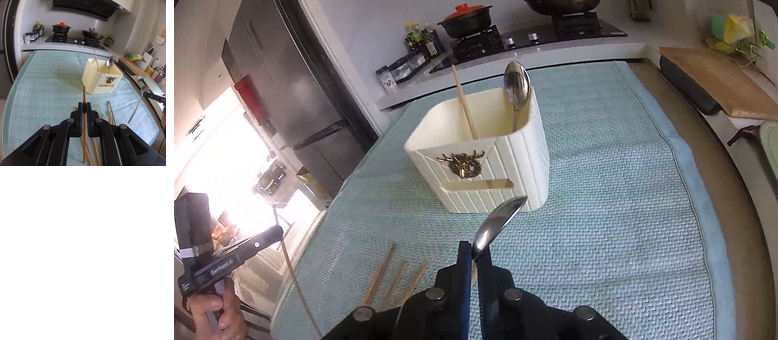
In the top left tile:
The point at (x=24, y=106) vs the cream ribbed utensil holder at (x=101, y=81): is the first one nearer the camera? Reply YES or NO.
YES

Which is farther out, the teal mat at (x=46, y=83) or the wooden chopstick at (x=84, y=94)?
the teal mat

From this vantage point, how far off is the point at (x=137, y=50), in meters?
0.878 meters

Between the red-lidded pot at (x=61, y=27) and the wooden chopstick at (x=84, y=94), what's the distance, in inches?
35.6 inches

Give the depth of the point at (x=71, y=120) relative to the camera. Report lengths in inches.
2.9 inches

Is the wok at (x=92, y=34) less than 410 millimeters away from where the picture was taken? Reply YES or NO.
NO

